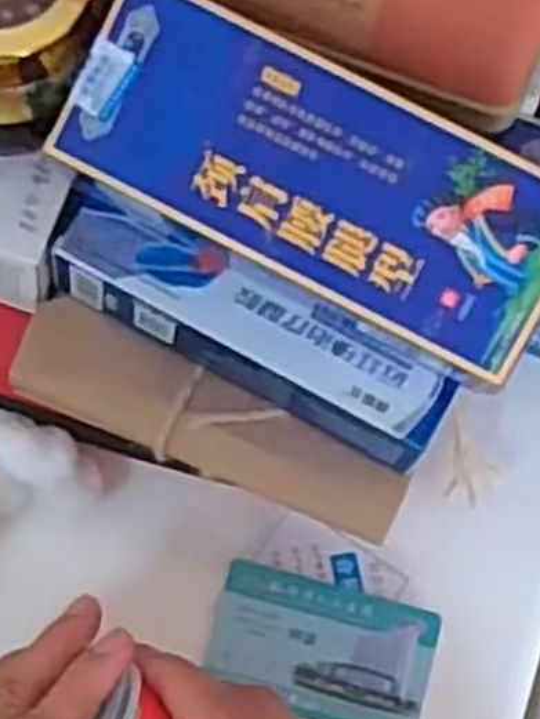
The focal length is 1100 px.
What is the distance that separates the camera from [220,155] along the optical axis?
33.9 centimetres

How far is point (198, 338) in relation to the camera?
14.85 inches

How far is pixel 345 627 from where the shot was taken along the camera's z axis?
41.7 centimetres

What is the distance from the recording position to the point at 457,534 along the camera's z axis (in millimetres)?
437

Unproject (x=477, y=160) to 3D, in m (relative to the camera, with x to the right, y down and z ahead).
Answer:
(0.059, -0.055, 0.338)

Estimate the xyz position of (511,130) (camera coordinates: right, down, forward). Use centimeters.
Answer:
(8.0, -7.5, 40.0)

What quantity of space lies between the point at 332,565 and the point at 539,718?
0.102 meters

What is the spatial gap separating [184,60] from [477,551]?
8.46 inches

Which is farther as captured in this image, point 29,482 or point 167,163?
point 29,482

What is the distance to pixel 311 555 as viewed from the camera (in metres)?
0.431

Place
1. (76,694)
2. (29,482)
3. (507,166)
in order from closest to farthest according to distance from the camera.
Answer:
(76,694), (507,166), (29,482)

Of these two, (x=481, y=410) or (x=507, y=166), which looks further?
(x=481, y=410)

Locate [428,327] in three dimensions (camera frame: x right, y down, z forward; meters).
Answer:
(0.046, -0.008, 0.334)

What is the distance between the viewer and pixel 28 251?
0.374 m

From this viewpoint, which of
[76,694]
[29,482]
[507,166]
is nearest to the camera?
[76,694]

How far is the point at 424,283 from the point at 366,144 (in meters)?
0.044

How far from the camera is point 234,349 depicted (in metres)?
0.372

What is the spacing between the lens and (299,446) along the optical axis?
384 mm

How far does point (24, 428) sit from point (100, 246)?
0.075m

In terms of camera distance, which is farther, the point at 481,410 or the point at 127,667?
the point at 481,410

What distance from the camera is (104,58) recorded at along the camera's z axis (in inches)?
13.48

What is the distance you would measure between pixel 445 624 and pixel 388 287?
155 millimetres

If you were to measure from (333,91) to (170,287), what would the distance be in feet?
0.259
